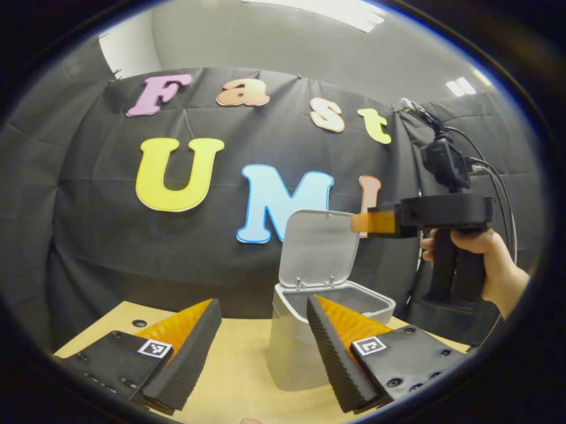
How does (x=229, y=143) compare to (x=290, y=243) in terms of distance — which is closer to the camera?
(x=290, y=243)

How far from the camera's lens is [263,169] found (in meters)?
0.726

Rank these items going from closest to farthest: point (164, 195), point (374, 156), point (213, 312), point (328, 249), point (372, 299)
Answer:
1. point (213, 312)
2. point (372, 299)
3. point (328, 249)
4. point (164, 195)
5. point (374, 156)

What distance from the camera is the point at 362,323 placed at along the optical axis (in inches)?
3.70

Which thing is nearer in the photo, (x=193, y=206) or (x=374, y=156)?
(x=193, y=206)

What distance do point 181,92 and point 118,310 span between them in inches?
46.42

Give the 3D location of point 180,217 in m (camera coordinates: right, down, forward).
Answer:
(-0.380, 0.022, 0.627)

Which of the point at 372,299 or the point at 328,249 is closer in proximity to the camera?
the point at 372,299

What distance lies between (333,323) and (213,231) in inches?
24.93

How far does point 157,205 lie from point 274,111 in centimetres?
69.9

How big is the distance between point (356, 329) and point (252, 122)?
86.0cm

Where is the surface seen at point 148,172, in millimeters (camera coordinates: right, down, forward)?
(-523, -186, 595)

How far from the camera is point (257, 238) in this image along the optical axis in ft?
2.297

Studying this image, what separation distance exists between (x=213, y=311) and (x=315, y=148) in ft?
2.721

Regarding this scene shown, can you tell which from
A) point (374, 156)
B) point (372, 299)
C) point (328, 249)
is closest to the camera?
point (372, 299)

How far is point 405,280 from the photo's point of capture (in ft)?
3.078

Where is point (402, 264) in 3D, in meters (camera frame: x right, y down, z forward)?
(0.736, 0.344, 0.935)

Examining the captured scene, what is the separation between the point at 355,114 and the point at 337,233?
0.884 m

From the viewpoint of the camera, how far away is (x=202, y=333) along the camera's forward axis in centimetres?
8.6

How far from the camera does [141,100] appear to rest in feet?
1.936

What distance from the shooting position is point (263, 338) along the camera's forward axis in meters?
0.526

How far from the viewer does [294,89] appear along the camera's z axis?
2.697 ft

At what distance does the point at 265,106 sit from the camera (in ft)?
2.509
